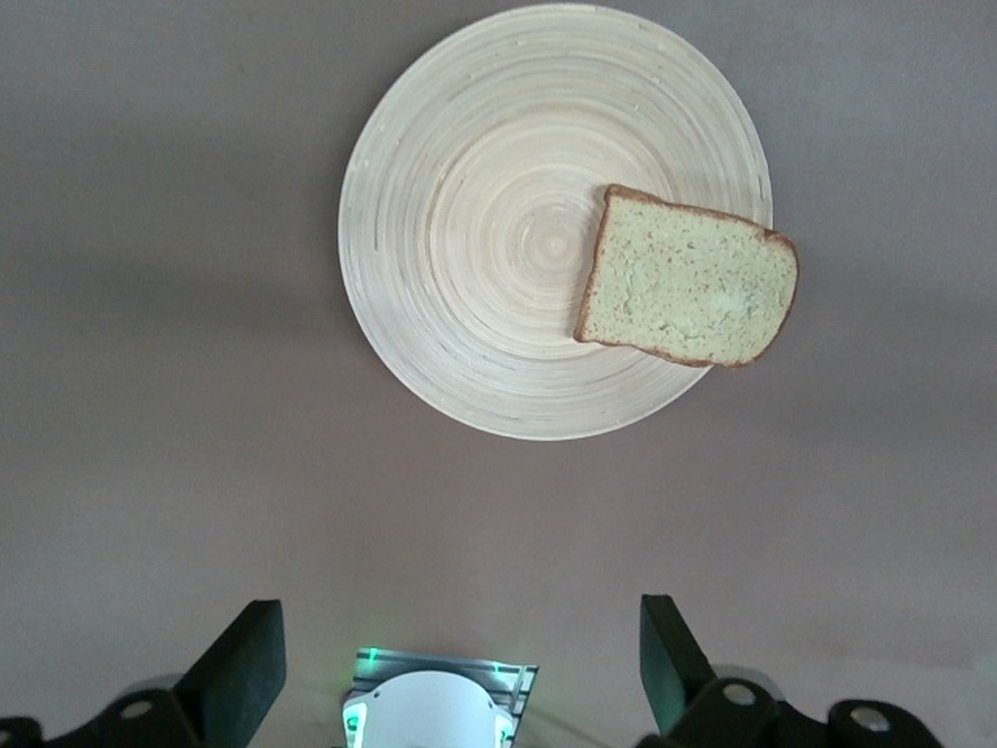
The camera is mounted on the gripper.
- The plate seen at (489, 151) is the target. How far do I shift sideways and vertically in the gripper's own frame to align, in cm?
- In gripper coordinates, pointing the fingers straight at the plate seen at (489, 151) calls for a shift of 0.1 centimetres to the right and 19.8 centimetres up.
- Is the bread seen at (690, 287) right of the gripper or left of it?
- Right, as far as I can tell.
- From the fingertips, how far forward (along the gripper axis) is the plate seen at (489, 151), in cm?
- 27.2 centimetres more.
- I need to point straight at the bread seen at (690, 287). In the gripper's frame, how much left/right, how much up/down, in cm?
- It's 14.4 centimetres to the right and 10.5 centimetres up.
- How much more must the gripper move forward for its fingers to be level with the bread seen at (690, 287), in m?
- Something like 0.278 metres.
